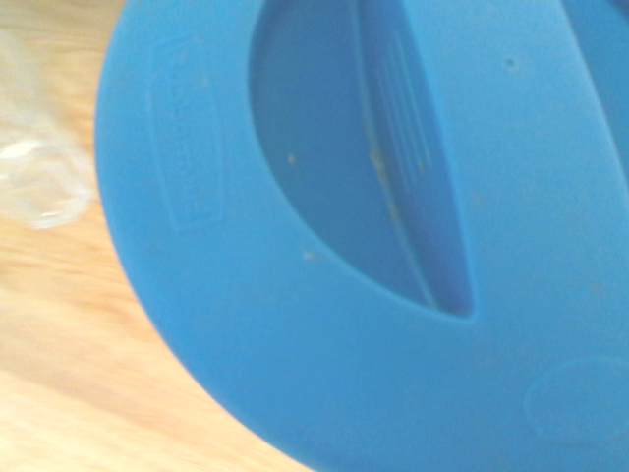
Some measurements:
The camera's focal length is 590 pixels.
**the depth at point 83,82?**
Around 42.3 cm.

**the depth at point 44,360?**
Around 39.6 cm.

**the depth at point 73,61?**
Around 42.7 cm.

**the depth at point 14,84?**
Around 41.9 cm.

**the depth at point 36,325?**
Around 40.1 cm.

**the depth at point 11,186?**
Around 40.3 cm.

